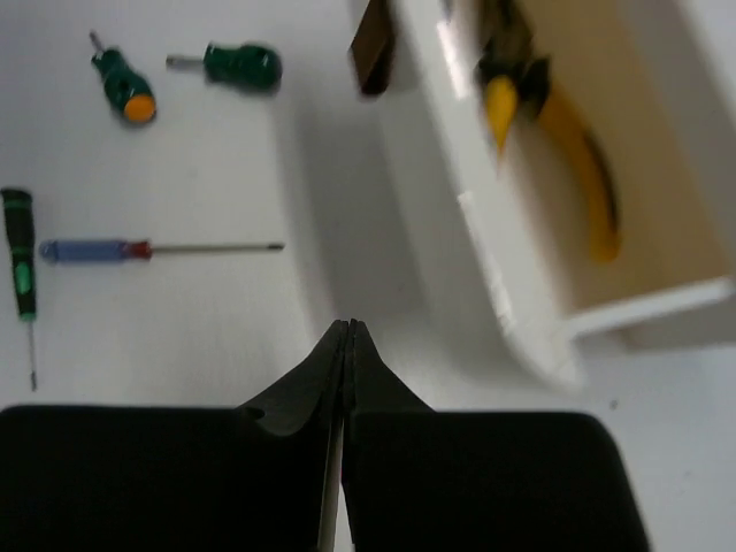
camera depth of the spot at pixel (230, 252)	35 cm
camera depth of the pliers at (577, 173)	19 cm
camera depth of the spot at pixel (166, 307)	33 cm
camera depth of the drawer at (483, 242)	12 cm
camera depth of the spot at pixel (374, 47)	16 cm
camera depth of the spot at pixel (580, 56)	18 cm
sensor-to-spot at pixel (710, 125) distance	12 cm
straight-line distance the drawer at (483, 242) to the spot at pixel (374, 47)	9 cm
